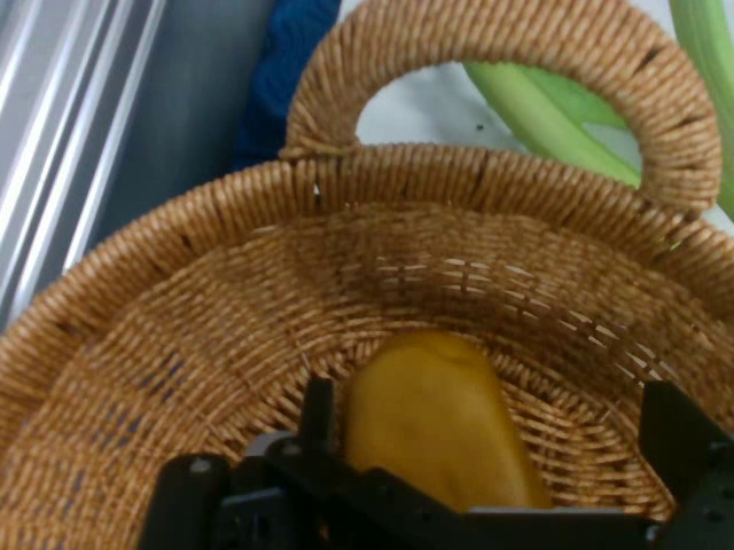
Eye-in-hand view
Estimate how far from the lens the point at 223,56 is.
62.6 centimeters
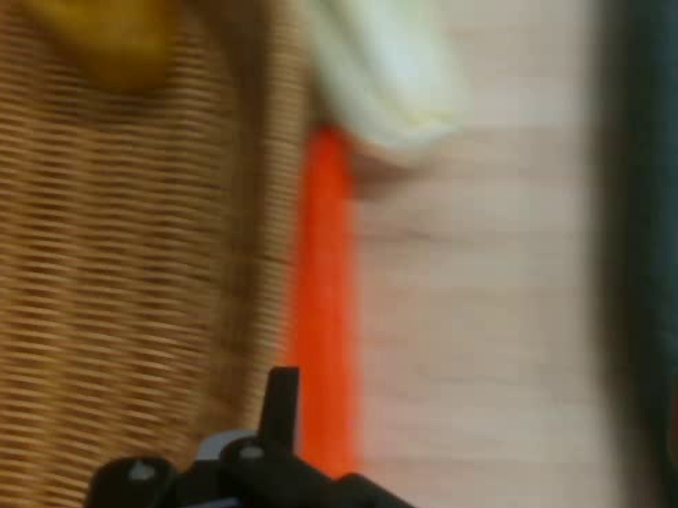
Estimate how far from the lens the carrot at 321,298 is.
36.3 centimeters
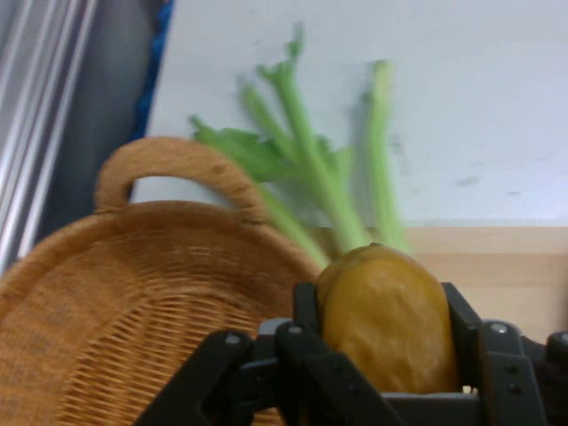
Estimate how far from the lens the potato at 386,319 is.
14.9 centimeters
